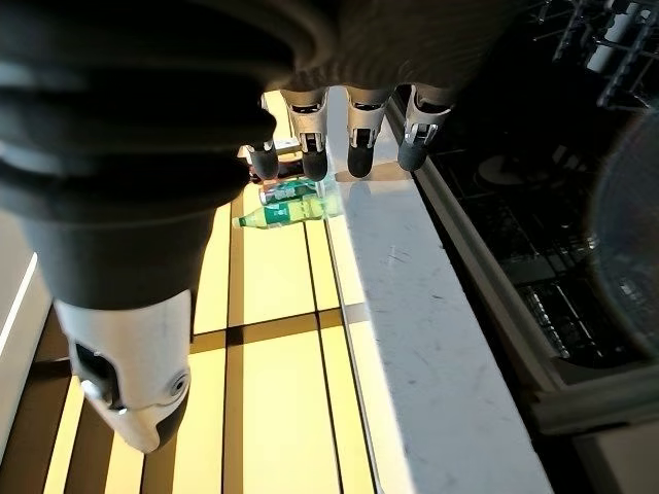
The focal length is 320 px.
From the camera's point of view, which is nearer: pixel x=129, y=436 or pixel x=277, y=84? Tell me briefly.

Out of pixel x=129, y=436 and pixel x=277, y=84, closest to the camera is pixel x=277, y=84.

distance from camera to pixel x=102, y=316 in millimetres? Tell me briefly.

Along the camera's viewing axis, pixel x=102, y=316 is 64 millimeters out.

Under 150 millimeters from the camera, pixel x=95, y=331? (yes/no)

yes

